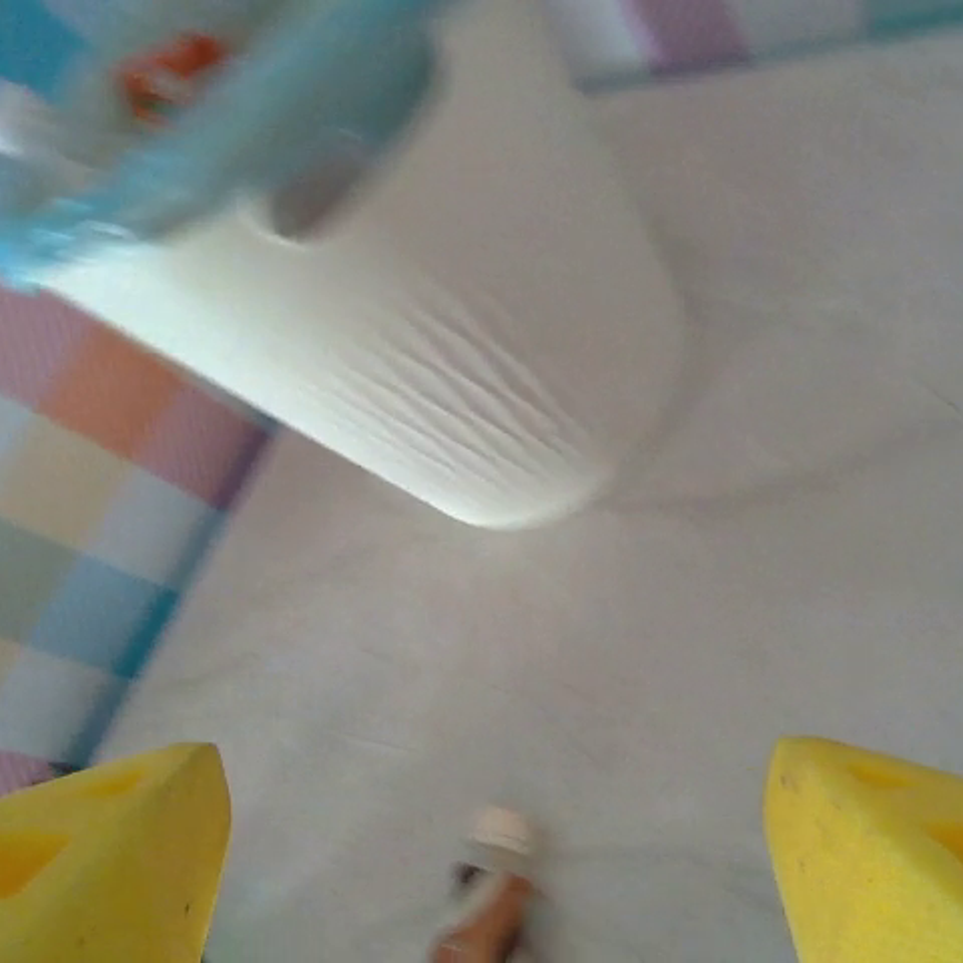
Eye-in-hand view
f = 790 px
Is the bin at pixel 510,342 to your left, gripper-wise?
no
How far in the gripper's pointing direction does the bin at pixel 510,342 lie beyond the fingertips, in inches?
11.3
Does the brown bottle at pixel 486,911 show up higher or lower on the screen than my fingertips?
lower
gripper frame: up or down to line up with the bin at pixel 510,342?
down
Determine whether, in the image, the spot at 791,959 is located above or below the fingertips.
below
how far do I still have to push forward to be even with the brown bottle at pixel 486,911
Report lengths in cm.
16.9
